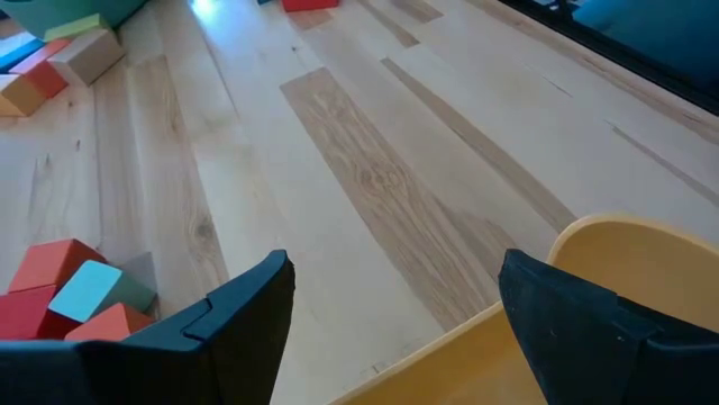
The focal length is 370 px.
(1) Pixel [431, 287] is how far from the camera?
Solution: 0.20 metres
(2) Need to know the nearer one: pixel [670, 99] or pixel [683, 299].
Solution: pixel [683, 299]
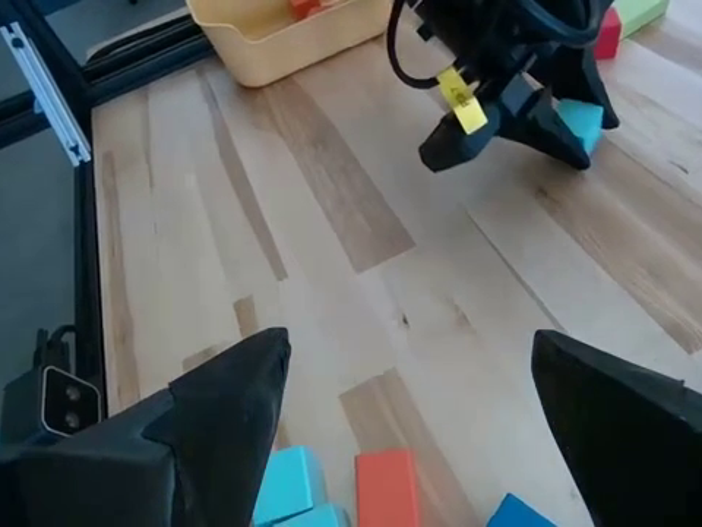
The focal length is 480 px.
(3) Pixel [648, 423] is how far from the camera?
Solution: 0.07 metres
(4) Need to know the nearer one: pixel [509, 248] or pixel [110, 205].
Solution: pixel [509, 248]
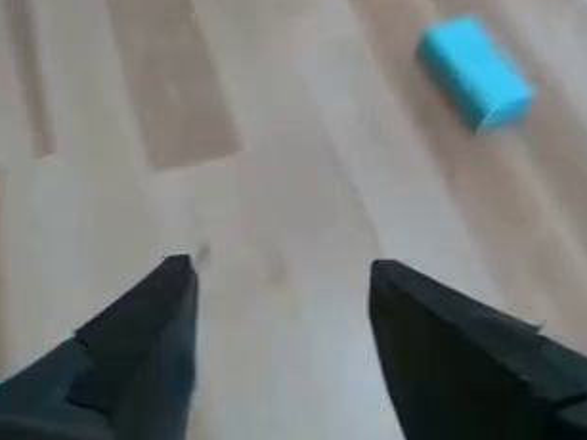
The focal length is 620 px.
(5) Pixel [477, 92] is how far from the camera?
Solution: 0.32 metres
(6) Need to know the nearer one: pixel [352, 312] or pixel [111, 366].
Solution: pixel [111, 366]
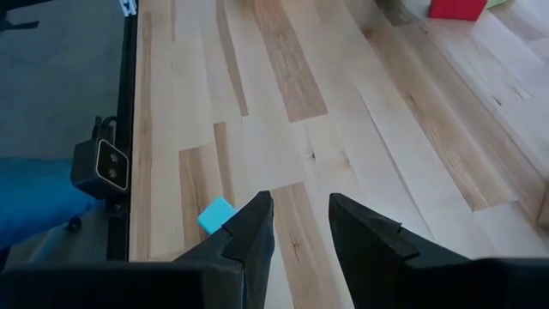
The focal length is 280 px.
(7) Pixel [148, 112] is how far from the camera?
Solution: 0.36 metres
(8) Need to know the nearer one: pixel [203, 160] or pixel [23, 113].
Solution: pixel [203, 160]
